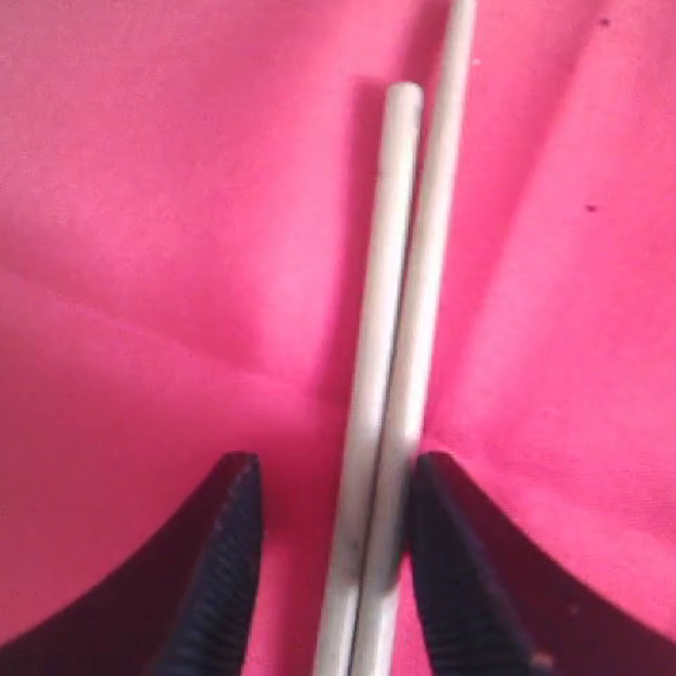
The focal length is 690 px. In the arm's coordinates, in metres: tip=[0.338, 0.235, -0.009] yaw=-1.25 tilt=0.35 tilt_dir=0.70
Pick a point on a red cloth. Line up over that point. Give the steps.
Red cloth: pixel (131, 183)
Where the gripper would land: (343, 505)
Error right in the image ≈ -0.042 m
Error up in the image ≈ 0.056 m
Image right, in the arm's axes = (cos(yaw), sin(yaw)) = (cos(-1.25), sin(-1.25)) = (0.315, -0.949)
Image up, in the arm's axes = (-sin(yaw), cos(yaw)) = (0.949, 0.315)
Move = error right × image right + error up × image up = -0.042 × (0.315, -0.949) + 0.056 × (0.949, 0.315) = (0.040, 0.057) m
Target = tip + move = (0.338, 0.235) + (0.040, 0.057) = (0.378, 0.292) m
Length of the move = √(0.040² + 0.057²) = 0.070 m
Already lined up (within 0.02 m)? 0.070 ≥ 0.02, so no
